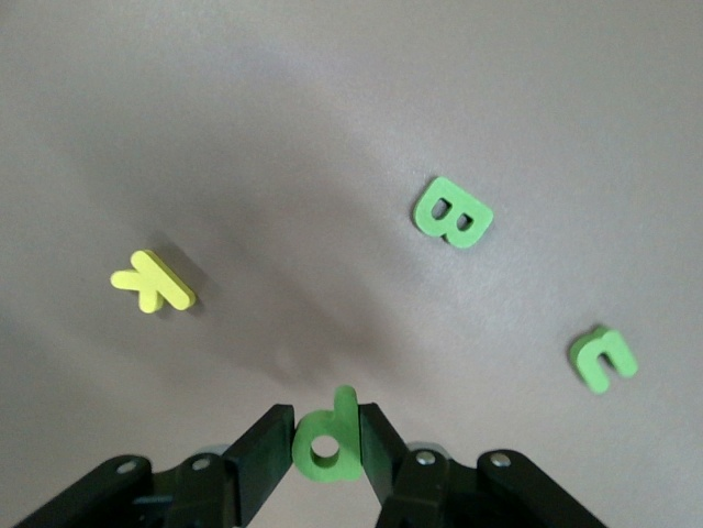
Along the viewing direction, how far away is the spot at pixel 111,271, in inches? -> 7.7 inches
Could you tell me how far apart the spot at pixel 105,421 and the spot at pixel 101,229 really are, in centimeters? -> 9.4 centimeters
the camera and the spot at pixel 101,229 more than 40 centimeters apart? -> No
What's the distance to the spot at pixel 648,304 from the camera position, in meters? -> 0.193 meters
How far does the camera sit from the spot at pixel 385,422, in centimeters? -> 13.9 centimeters
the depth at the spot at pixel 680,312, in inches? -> 7.6 inches
